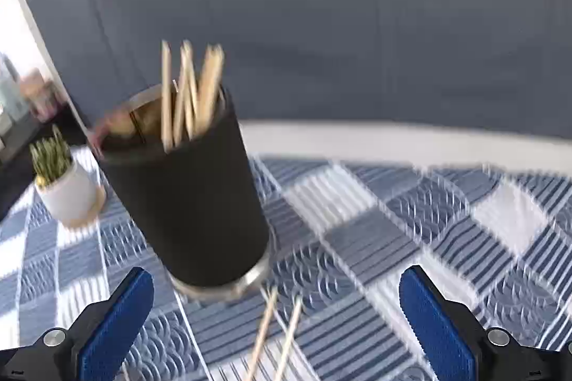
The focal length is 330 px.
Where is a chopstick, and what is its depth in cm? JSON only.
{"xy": [271, 303], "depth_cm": 27.0}
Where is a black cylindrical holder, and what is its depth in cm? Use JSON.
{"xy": [192, 198], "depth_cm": 20.5}
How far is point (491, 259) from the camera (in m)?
0.249
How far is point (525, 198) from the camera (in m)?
0.276
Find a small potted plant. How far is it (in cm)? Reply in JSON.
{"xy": [69, 193], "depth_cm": 35.2}
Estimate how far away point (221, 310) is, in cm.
27.2
